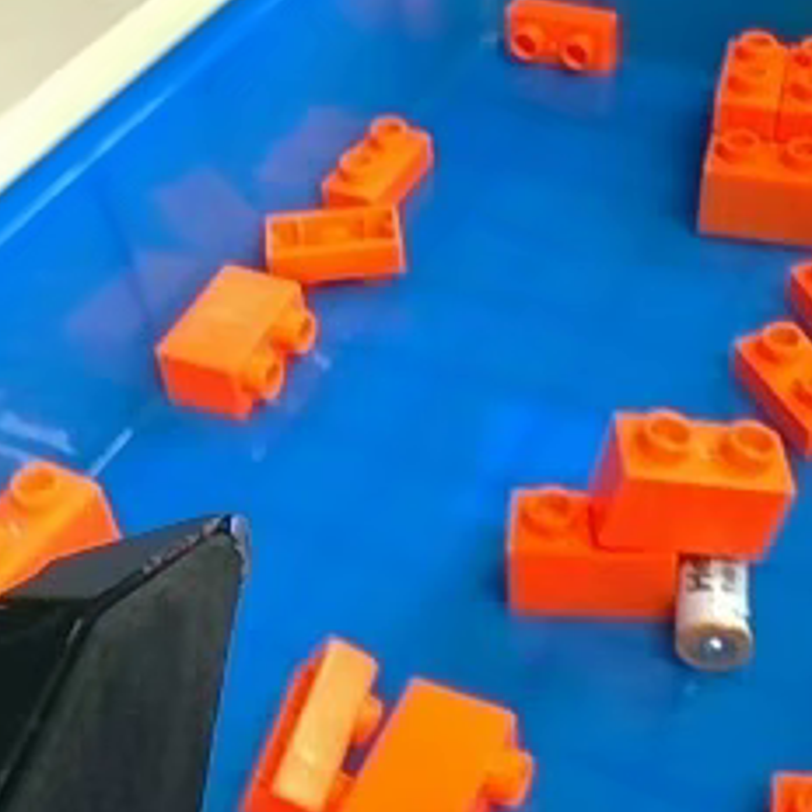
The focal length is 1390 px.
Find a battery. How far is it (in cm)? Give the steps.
Position in the image: (715, 586)
Edges: (714, 558), (714, 670)
Apparent span = 670 - 558 = 112 px
True span ≈ 2.0 cm
Depth = focal length × true span / apparent span = 1390 × 2.0 / 112 = 24.8 cm
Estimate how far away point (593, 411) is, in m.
0.292
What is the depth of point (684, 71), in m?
0.385
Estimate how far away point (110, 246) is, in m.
0.271
